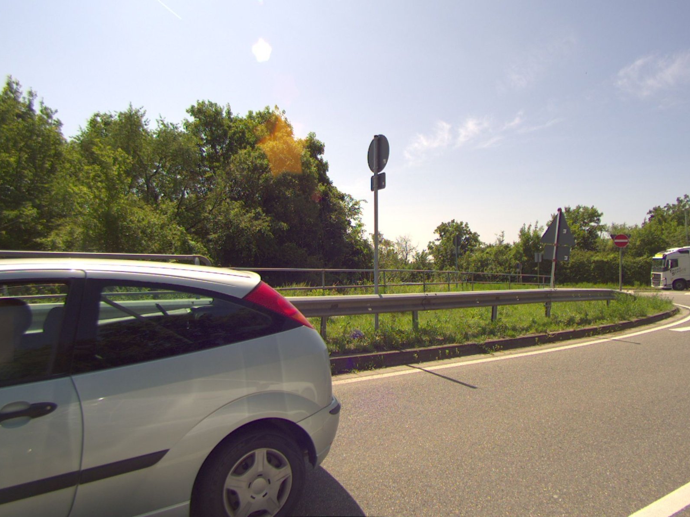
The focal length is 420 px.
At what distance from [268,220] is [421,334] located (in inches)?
564

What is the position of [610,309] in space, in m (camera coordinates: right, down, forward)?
(6.89, 1.26, 11.16)

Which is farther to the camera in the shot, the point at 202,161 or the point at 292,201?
the point at 202,161

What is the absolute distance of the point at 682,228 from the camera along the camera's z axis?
46.9 meters

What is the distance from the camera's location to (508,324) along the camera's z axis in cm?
841

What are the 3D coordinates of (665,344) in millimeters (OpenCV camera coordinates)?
(5865, 1521, 7914)

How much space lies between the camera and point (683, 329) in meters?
9.66

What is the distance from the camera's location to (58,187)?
18177 millimetres

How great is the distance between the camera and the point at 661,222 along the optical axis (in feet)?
159

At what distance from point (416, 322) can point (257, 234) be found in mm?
13718

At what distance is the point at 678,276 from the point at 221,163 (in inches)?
1635

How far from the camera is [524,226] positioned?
5258cm

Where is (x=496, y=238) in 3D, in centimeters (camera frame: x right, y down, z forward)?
(2208, -283, 6268)

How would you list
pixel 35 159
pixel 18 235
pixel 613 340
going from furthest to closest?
pixel 35 159
pixel 18 235
pixel 613 340

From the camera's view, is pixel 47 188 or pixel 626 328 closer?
pixel 626 328

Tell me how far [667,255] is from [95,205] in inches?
1816

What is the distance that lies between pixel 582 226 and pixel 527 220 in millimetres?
10128

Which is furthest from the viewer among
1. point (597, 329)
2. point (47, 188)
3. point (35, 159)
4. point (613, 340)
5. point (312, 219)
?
point (312, 219)

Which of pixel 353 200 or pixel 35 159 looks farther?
pixel 353 200

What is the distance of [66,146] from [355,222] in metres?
20.2

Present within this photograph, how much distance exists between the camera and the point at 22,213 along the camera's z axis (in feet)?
62.9

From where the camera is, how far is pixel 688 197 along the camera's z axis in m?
55.9

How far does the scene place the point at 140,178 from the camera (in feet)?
74.9
